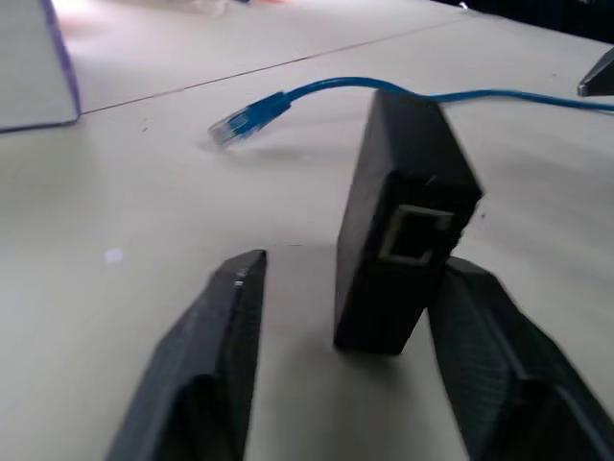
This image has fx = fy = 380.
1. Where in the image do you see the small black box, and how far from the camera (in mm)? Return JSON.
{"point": [402, 217], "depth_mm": 76}
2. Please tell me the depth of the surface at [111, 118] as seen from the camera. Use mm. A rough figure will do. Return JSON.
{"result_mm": 192}
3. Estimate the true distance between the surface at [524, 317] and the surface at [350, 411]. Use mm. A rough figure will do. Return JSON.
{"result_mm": 46}
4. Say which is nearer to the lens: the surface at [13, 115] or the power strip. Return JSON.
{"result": null}
